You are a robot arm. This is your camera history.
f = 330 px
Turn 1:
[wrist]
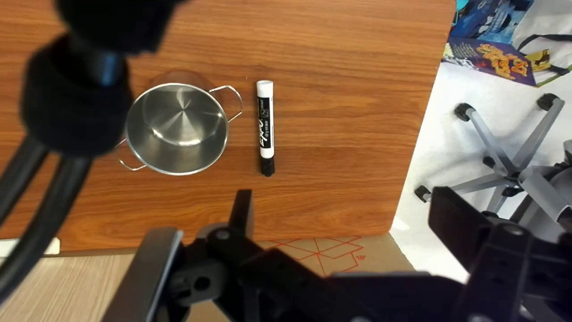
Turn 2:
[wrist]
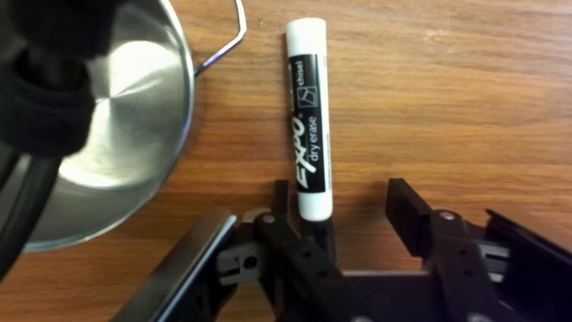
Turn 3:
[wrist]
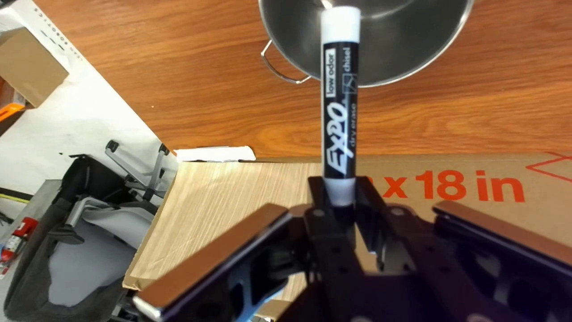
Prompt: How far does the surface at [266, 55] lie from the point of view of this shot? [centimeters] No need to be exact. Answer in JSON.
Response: {"estimate_cm": 27}

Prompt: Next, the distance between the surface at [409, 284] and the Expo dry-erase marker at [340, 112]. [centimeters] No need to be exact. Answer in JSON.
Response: {"estimate_cm": 8}

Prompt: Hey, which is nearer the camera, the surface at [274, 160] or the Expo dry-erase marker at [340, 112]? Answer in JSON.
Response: {"estimate": "Expo dry-erase marker at [340, 112]"}

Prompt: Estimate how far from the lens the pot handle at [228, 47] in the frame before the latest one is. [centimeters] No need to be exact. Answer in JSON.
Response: {"estimate_cm": 16}

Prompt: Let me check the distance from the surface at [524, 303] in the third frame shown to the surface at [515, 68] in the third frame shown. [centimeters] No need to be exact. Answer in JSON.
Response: {"estimate_cm": 19}

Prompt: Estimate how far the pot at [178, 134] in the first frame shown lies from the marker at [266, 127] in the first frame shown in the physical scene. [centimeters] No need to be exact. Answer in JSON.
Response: {"estimate_cm": 10}

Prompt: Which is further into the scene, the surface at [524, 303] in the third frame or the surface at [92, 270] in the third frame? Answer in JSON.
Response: {"estimate": "surface at [92, 270] in the third frame"}

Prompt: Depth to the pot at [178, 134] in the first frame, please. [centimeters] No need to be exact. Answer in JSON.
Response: {"estimate_cm": 38}

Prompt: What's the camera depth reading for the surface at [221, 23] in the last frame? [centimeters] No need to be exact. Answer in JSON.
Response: {"estimate_cm": 26}

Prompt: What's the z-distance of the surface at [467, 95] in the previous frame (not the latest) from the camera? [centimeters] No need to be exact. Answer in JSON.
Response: {"estimate_cm": 17}

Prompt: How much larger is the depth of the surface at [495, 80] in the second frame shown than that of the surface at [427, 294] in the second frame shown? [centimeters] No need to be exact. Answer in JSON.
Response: {"estimate_cm": 8}

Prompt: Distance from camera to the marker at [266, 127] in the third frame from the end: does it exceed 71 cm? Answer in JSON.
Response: {"estimate": false}

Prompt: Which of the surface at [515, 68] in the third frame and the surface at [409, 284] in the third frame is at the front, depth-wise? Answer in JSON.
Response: {"estimate": "surface at [409, 284] in the third frame"}

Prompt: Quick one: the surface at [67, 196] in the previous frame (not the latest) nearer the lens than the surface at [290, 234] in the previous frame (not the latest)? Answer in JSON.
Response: {"estimate": false}

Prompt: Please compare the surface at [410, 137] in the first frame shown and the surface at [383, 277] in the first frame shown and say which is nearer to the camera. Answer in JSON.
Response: {"estimate": "surface at [383, 277] in the first frame shown"}

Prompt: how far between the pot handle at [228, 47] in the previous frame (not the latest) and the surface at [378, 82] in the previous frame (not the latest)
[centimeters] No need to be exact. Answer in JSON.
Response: {"estimate_cm": 8}

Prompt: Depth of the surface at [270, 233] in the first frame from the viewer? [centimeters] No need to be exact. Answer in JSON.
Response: {"estimate_cm": 47}

